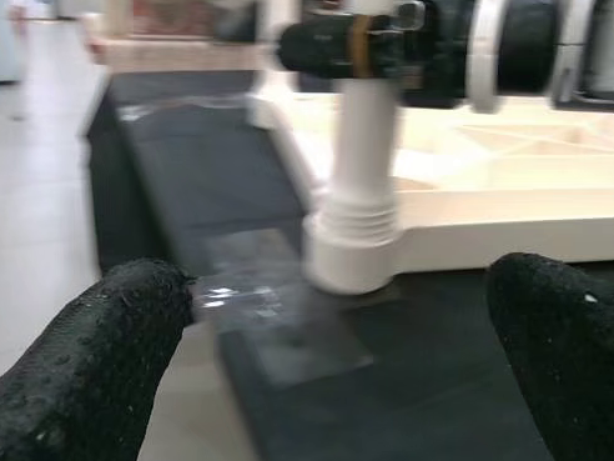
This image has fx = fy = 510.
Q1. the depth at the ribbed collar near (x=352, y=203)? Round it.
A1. About 30 cm.

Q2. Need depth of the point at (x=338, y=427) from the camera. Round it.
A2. About 22 cm.

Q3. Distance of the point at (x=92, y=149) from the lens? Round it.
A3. About 87 cm.

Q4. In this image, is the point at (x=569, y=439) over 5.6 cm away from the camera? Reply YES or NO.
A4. YES.

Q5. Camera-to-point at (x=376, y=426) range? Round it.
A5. About 22 cm.

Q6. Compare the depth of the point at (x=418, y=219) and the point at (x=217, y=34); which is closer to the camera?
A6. The point at (x=418, y=219).

